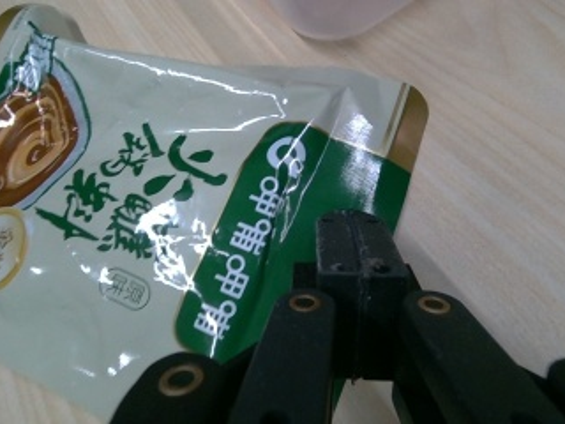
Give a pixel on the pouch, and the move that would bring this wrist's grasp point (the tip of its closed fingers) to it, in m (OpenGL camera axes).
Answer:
(112, 204), offset (-0.066, 0.009, -0.004)

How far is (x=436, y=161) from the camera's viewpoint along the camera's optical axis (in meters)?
0.12

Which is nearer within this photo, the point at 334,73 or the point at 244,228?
the point at 244,228

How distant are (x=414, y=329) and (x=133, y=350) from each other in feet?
0.26

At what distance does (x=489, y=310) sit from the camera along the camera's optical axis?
102 mm

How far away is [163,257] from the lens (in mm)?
102

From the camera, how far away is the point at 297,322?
2.54 inches

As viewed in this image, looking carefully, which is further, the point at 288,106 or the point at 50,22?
the point at 50,22

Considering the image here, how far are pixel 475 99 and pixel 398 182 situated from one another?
4.4 centimetres

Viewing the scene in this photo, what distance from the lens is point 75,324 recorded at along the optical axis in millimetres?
126

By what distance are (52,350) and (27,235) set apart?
0.04m

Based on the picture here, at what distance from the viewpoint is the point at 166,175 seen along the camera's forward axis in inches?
4.52

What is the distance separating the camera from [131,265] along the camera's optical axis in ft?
0.34

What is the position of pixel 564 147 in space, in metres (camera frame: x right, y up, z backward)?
(0.087, 0.020, -0.113)

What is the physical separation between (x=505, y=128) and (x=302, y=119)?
67mm

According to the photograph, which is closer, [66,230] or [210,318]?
[210,318]

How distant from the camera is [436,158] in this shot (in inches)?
4.74

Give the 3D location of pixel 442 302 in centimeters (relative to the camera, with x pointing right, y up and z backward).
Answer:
(2.9, -1.7, -6.9)
